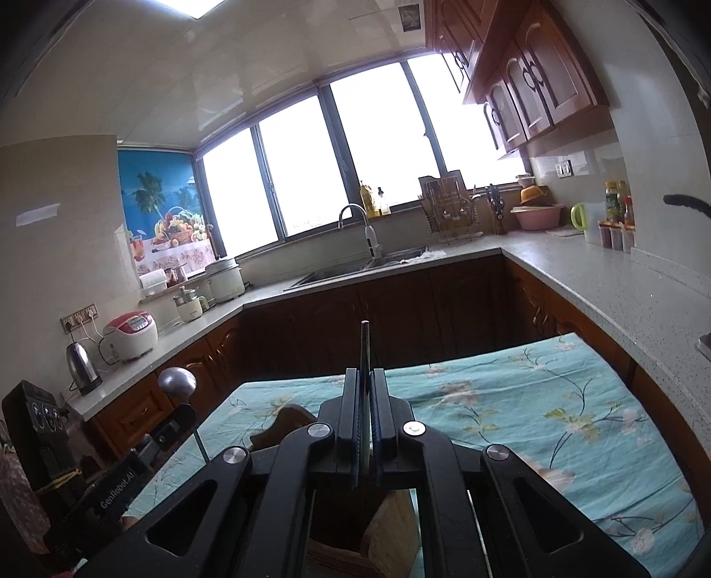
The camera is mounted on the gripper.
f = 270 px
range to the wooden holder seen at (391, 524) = 12.1 centimetres
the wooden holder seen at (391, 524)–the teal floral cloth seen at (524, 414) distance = 24.6 centimetres
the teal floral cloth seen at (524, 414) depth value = 27.9 centimetres
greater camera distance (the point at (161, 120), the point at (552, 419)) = the point at (161, 120)
